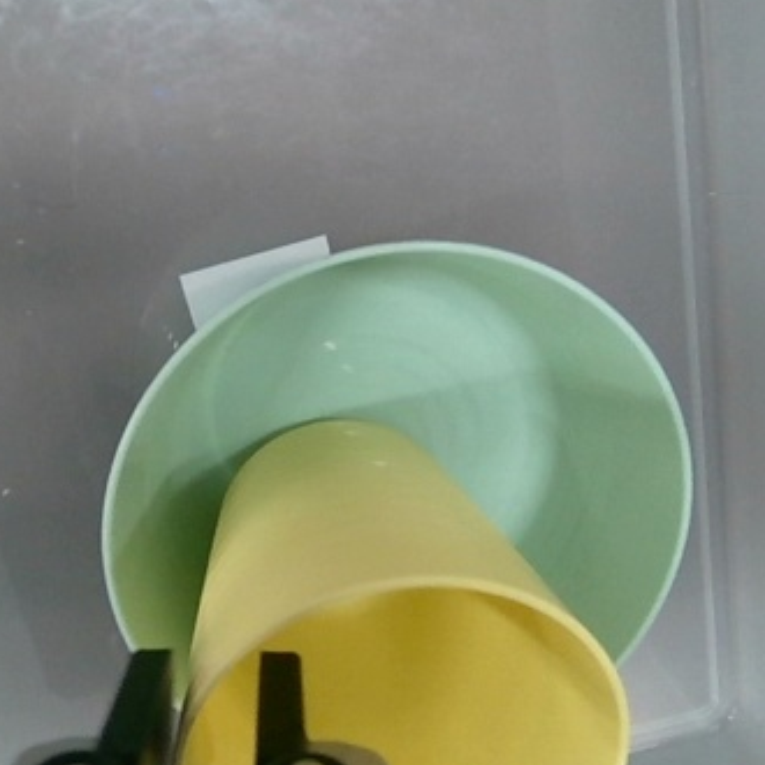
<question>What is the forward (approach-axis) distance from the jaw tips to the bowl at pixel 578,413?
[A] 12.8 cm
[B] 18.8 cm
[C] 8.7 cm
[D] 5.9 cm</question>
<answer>D</answer>
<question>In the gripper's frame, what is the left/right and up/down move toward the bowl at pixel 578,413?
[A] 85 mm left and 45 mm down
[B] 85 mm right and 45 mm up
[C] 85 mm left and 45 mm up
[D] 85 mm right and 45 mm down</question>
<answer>B</answer>
